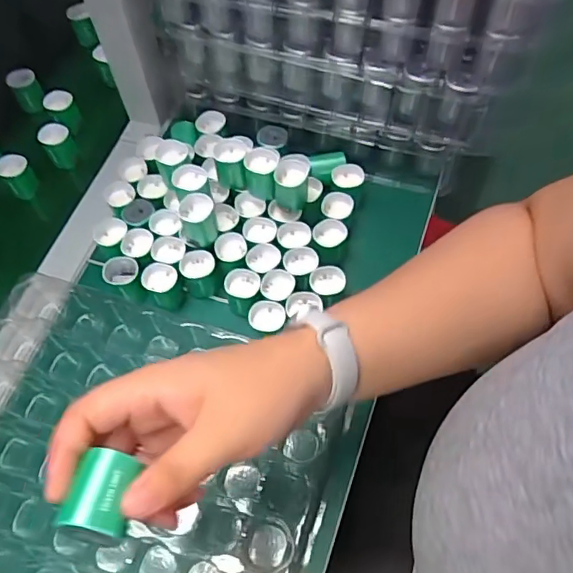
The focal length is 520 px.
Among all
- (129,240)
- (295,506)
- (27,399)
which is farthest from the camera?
(129,240)

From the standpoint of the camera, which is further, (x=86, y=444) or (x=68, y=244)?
(x=68, y=244)

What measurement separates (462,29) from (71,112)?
411 mm

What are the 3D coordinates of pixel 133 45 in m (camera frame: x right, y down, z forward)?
(-0.145, -0.223, 0.525)

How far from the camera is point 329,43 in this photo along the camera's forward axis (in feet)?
1.579

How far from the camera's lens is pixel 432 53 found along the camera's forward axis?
0.436 meters

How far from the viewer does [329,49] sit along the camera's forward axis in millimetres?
487

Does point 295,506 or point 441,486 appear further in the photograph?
point 295,506

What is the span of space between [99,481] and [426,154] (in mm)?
422

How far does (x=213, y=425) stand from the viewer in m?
0.233

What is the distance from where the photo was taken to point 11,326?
435 mm

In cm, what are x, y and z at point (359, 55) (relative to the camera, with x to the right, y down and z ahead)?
(6.1, -19.1, 46.8)

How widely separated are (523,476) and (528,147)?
0.379m

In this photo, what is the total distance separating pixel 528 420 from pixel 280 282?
0.884 ft

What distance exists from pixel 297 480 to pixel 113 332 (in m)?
0.215

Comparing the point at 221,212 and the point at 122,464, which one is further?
the point at 221,212

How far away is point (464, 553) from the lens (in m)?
0.221

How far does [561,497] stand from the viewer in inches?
7.77

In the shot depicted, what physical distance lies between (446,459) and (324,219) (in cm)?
28.1

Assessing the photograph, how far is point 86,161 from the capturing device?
638mm

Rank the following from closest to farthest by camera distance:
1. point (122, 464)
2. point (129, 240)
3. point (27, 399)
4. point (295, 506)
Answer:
point (122, 464) → point (295, 506) → point (27, 399) → point (129, 240)

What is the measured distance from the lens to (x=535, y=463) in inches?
8.27

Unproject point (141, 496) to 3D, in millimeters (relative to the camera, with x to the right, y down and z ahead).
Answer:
(-64, 93, 220)
